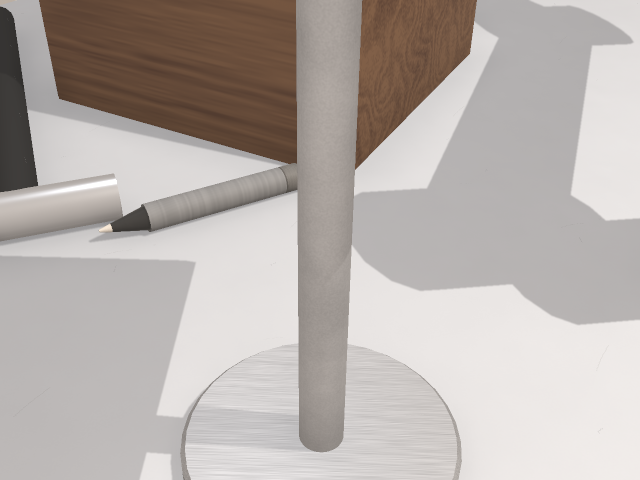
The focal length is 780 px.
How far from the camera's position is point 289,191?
1.555 ft

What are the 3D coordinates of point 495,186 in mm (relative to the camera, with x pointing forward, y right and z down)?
(488, 110, -34)

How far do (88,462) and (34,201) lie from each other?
16.9 cm

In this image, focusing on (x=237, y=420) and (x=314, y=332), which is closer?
(x=314, y=332)

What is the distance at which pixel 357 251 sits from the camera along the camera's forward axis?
16.94 inches

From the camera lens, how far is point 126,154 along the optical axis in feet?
1.691

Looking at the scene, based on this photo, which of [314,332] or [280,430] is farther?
[280,430]

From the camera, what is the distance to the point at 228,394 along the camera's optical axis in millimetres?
332

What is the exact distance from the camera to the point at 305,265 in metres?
0.257

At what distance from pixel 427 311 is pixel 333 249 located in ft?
0.498

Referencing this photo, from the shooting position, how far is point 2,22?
641 mm

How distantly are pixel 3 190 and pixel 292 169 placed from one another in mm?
165

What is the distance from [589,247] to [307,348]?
22.4cm

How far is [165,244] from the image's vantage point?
1.423ft

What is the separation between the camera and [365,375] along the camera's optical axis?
34.2 centimetres

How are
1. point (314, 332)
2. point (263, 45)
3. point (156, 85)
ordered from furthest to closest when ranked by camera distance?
1. point (156, 85)
2. point (263, 45)
3. point (314, 332)

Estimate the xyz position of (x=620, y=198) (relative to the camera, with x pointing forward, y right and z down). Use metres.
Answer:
(0.478, 0.185, -0.025)

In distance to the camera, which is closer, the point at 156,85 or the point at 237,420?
the point at 237,420

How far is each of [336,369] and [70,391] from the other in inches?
5.21

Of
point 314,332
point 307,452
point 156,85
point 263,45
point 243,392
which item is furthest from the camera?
point 156,85

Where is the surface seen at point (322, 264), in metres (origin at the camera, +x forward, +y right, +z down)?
(0.253, 0.001, 0.008)

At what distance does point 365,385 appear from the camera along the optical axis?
337mm

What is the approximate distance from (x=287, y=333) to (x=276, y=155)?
0.167 meters
